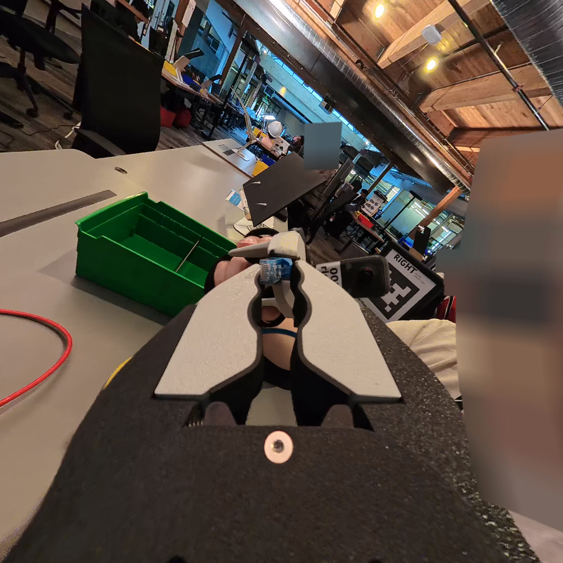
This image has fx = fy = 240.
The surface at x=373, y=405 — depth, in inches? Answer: The surface at x=373, y=405 sits 2.4 inches from the camera.
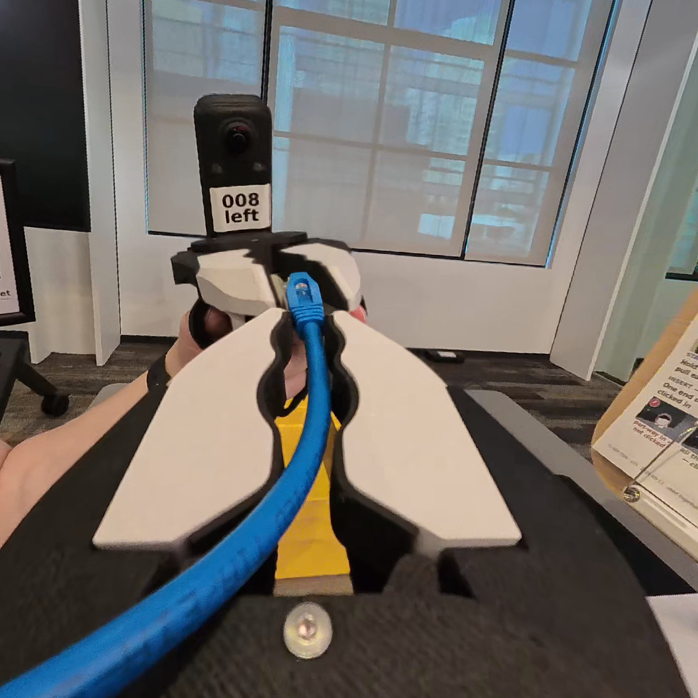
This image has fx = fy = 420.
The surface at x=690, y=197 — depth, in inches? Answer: The surface at x=690, y=197 sits 115.5 inches from the camera.
